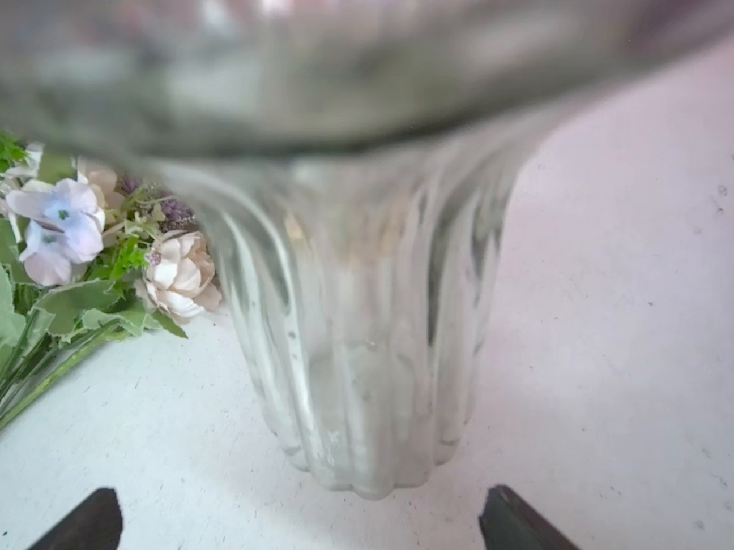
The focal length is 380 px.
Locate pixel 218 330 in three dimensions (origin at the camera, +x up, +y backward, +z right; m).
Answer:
(-0.034, -0.234, -0.098)

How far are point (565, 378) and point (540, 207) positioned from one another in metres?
0.110

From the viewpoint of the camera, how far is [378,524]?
18.6cm

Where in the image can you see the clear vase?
[361,361]

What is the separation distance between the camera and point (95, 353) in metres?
0.225

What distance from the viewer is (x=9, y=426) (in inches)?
7.94

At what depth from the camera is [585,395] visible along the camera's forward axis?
0.218 metres

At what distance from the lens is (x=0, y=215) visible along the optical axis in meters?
0.161

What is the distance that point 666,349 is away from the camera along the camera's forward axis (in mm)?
231

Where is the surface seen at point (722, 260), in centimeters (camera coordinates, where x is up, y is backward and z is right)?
(0.7, -25.8, 19.9)

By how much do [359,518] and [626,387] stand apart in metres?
0.151

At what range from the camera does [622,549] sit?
18.6cm

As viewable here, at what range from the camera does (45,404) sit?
8.20 inches

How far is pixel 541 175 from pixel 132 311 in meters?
0.281

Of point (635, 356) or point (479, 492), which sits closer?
point (479, 492)

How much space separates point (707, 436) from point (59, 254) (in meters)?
0.323

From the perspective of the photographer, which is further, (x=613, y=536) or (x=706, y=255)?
(x=706, y=255)

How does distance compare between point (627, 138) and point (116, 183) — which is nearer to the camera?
point (116, 183)
